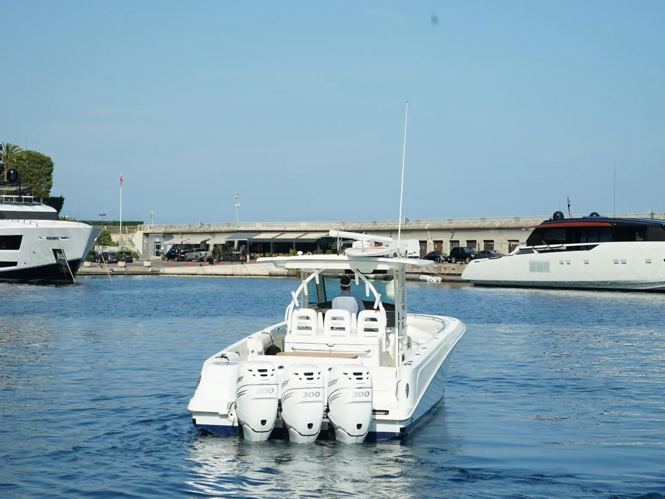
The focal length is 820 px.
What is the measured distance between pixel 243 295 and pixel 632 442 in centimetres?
4275

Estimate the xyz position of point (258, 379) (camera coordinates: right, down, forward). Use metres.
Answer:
(-1.02, 1.80, 11.35)

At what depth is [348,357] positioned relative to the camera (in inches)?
533

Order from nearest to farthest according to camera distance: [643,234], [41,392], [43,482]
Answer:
[43,482] → [41,392] → [643,234]

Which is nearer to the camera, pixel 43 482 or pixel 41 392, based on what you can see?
pixel 43 482

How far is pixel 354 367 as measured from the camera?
11.6 m

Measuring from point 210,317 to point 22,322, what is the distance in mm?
8159

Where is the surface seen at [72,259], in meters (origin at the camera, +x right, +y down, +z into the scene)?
(-19.00, 0.70, 59.84)

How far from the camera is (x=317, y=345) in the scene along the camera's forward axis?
559 inches

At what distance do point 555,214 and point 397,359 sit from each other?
4943cm

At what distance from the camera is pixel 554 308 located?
4339 centimetres

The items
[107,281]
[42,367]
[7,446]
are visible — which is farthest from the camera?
[107,281]

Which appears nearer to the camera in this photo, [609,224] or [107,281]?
[609,224]

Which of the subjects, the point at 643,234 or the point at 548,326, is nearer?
the point at 548,326

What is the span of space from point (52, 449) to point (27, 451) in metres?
0.37

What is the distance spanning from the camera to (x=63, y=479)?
1105cm

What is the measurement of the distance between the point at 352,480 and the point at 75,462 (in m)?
4.13

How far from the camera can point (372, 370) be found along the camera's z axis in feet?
40.3

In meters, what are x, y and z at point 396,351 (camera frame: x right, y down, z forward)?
(1.17, 1.85, 14.91)

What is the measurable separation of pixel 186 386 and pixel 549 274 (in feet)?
141

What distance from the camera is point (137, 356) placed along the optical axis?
24165 mm

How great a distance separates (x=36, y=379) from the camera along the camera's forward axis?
19793 mm

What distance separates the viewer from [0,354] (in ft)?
79.5
